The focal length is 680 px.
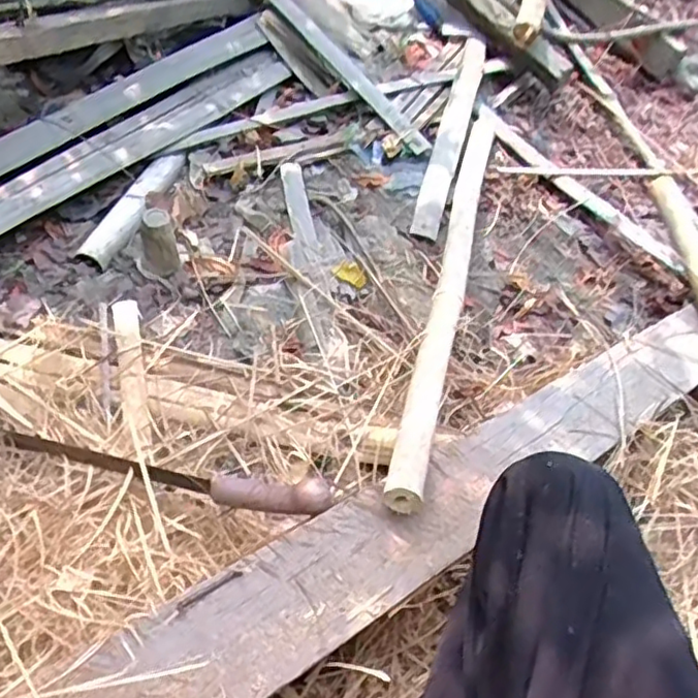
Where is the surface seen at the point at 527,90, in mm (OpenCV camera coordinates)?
(389, -565, 1491)

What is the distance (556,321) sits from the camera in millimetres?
1017

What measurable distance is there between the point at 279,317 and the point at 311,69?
2.136 feet

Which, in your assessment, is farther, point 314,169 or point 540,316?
point 314,169

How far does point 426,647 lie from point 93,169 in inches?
31.99

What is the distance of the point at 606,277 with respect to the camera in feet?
3.610

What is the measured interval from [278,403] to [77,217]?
46.2 cm

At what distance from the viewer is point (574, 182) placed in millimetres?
1252

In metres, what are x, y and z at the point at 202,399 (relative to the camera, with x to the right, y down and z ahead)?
(-0.181, 0.062, 0.843)

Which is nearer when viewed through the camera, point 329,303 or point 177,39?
point 329,303

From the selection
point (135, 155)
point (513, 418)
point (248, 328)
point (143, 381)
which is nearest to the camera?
point (513, 418)

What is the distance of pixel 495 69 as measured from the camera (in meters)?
1.436

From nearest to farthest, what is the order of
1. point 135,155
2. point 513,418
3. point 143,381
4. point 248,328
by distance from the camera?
point 513,418
point 143,381
point 248,328
point 135,155

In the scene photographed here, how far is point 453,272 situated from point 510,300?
0.527 ft

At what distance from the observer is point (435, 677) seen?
0.598 meters

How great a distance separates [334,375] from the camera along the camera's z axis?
34.64 inches

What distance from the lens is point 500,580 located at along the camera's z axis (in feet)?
1.699

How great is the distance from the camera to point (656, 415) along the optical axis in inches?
32.47

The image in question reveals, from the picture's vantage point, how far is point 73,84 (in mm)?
1294

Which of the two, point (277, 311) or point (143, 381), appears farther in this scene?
point (277, 311)

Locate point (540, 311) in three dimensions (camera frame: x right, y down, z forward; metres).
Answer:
(0.289, -0.057, 1.029)

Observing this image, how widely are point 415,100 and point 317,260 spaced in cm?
50.8

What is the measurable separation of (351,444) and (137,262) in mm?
437
